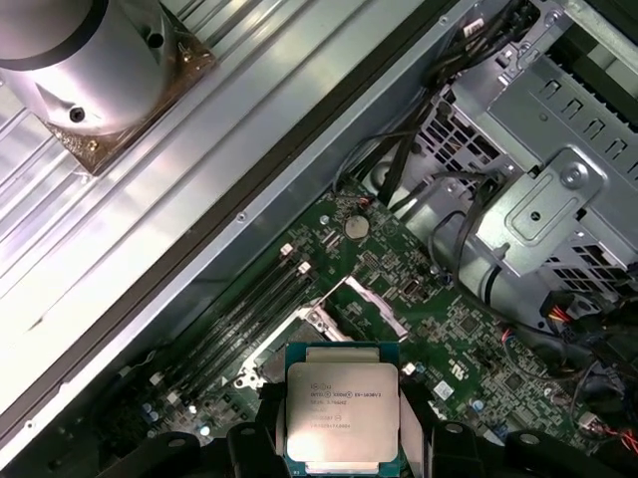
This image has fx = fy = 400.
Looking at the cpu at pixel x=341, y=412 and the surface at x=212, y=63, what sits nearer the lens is the cpu at pixel x=341, y=412.
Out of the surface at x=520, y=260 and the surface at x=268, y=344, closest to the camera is the surface at x=520, y=260.
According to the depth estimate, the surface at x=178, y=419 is 12.8 inches from the camera.
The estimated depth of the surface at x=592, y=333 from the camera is 9.3 inches.
